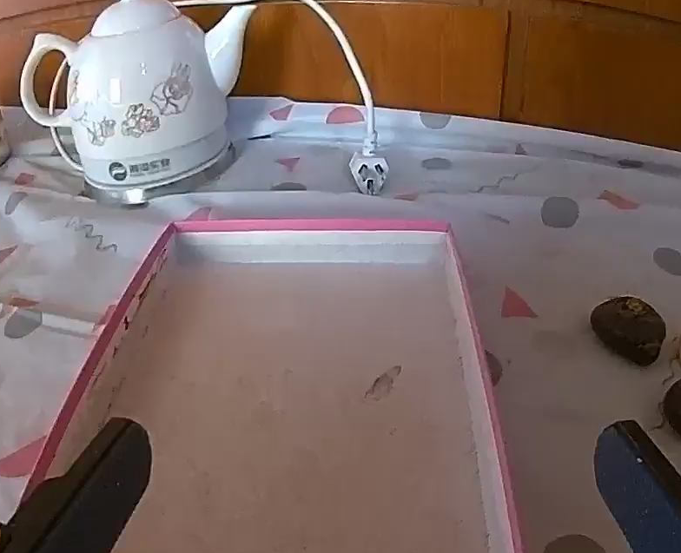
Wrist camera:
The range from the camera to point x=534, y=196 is 39 cm.
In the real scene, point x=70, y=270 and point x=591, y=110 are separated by 51 cm, point to point.
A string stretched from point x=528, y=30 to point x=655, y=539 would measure 51 cm.
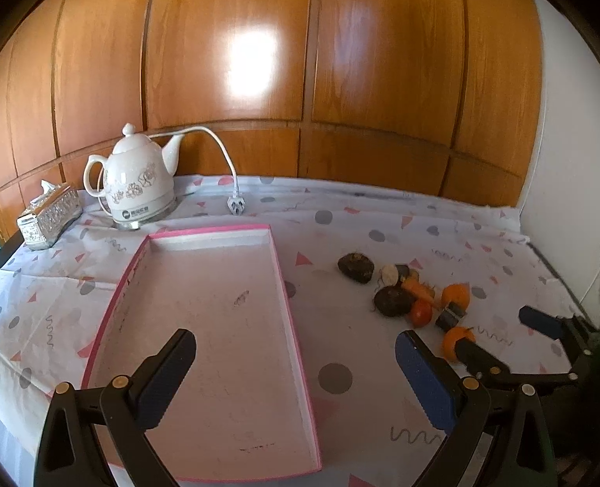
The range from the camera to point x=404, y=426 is 14 cm.
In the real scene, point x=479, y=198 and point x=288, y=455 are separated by 77 cm, point to point.
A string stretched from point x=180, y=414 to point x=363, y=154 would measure 57 cm.
